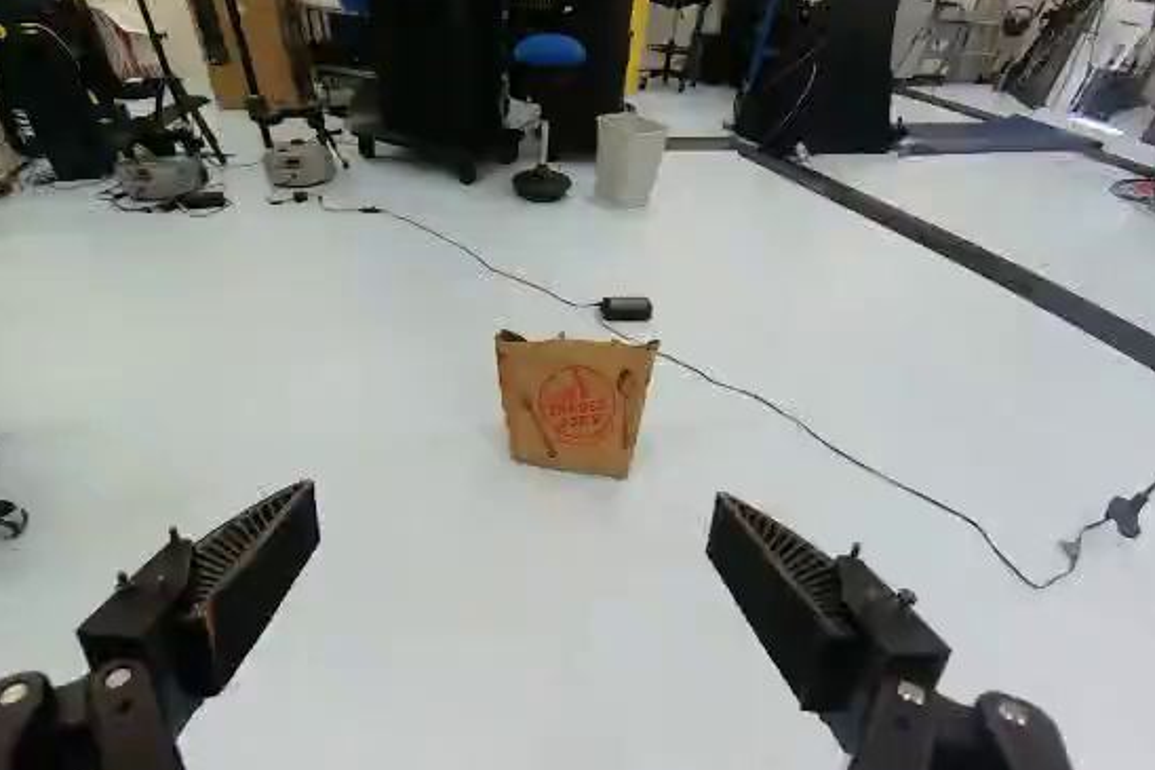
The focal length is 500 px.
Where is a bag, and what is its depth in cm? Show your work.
Location: (578, 406)
Endpoints: (502, 399), (643, 410)
Span in the image = √((643 - 502)² + (410 - 399)²) = 141 px
Real span ≈ 33.2 cm
Distance from the camera = focal length · real span / span in the image = 500 · 33.2 / 141 = 117.7 cm
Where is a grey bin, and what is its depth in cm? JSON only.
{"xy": [631, 159], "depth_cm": 243.3}
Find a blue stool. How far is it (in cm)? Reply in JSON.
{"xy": [546, 51], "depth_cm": 205.6}
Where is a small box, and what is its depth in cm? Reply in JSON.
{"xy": [627, 306], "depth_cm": 179.4}
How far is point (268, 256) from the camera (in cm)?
211.0
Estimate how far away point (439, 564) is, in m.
1.068
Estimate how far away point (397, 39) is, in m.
2.566
